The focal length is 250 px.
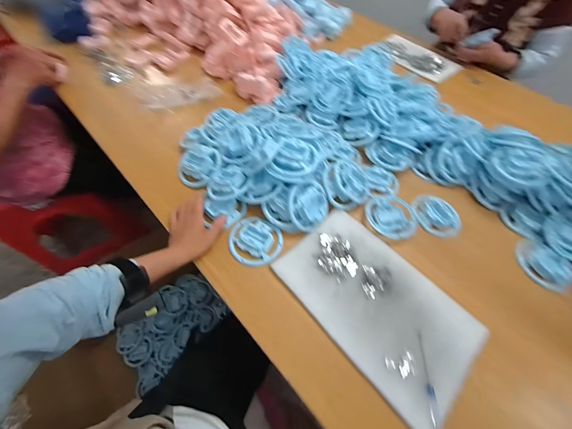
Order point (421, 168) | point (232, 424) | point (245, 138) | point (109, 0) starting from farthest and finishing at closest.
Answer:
point (109, 0) → point (421, 168) → point (245, 138) → point (232, 424)

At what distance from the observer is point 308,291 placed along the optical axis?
44.0cm

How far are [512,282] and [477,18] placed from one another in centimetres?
101.5

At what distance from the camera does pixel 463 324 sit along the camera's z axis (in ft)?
1.343

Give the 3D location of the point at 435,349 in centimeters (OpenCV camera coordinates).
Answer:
(23.9, 21.6, 39.4)

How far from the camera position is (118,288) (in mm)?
345

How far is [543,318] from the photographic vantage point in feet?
1.614

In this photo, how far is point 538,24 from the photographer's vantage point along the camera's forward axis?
0.862 metres

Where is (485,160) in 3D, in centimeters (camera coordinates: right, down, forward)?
(44.8, -12.2, 55.2)

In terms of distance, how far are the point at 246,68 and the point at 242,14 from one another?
0.194m

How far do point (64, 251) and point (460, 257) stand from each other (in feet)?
5.345

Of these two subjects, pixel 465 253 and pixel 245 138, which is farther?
pixel 465 253

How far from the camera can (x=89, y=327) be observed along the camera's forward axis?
0.319 m

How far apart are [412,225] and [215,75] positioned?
70.8 centimetres

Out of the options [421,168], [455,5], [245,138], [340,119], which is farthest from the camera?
[455,5]

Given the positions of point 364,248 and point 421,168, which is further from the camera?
point 421,168

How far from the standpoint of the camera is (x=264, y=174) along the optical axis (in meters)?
0.517

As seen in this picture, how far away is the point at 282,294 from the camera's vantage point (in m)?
0.433

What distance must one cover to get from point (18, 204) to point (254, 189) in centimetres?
77.6

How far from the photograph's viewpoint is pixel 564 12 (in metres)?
0.830

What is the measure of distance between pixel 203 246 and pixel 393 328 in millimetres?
362

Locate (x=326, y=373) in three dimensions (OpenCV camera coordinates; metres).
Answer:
(0.062, 0.245, 0.380)
